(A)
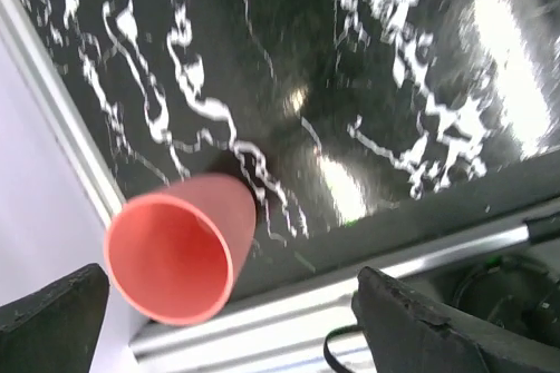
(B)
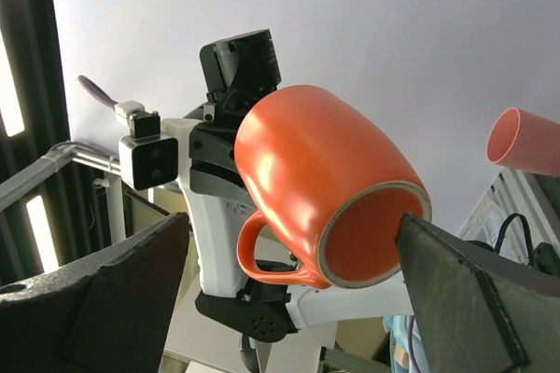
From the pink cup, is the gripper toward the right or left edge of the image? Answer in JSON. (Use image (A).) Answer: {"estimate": "right"}
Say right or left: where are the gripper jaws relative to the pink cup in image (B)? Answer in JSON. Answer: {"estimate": "left"}
